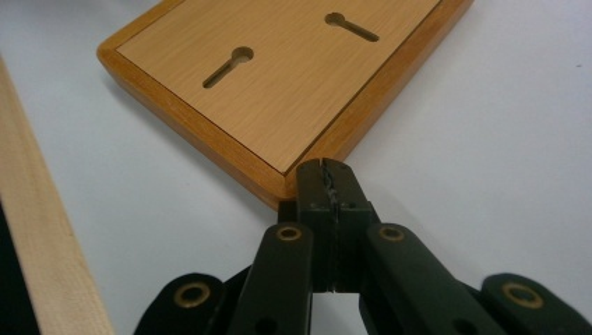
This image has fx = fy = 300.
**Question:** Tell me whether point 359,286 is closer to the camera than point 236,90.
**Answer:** yes

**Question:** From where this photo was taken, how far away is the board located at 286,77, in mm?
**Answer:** Looks like 116 millimeters.

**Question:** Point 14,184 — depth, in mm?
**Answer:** Around 149 millimeters.

